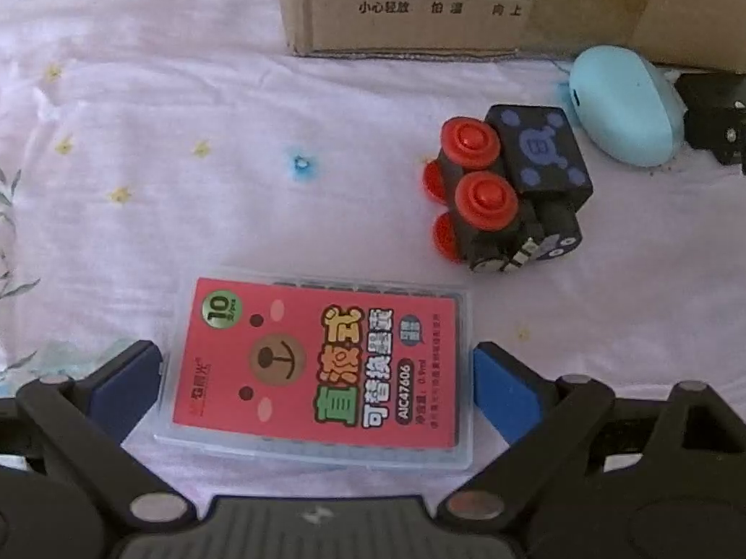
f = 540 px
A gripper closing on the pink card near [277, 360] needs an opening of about 1.6 inches.
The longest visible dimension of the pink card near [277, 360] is 2.9 inches.
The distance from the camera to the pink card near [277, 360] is 5.5 inches.
